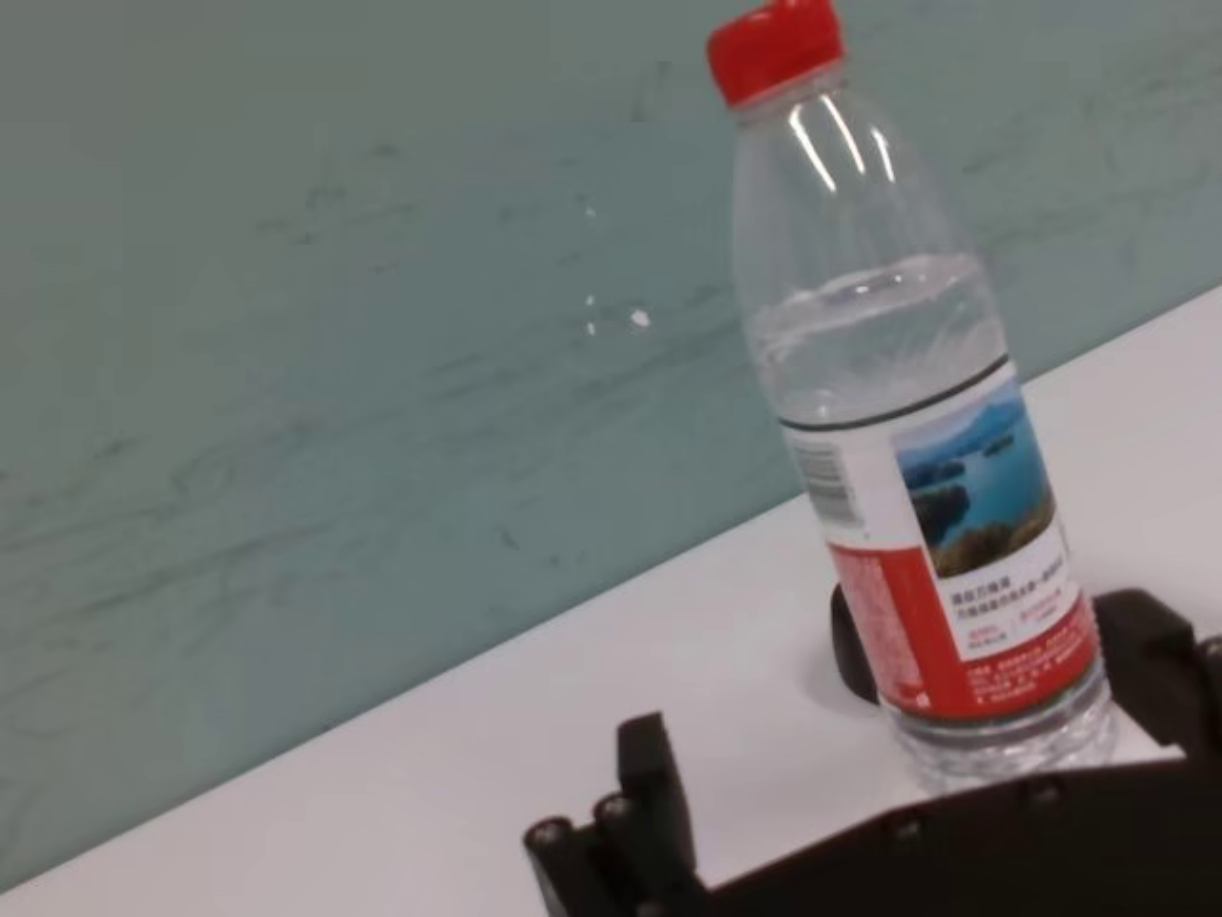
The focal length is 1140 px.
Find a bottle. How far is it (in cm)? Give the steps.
Location: (875, 335)
Opposite edges: (784, 437), (1007, 357)
Apparent span = sqrt((1007 - 784)^2 + (437 - 357)^2) = 237 px
Real span: about 5.9 cm
Distance from the camera = focal length * real span / apparent span = 1140 * 5.9 / 237 = 28.4 cm
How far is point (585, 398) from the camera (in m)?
0.57
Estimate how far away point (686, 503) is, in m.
0.60
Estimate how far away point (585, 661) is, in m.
0.52
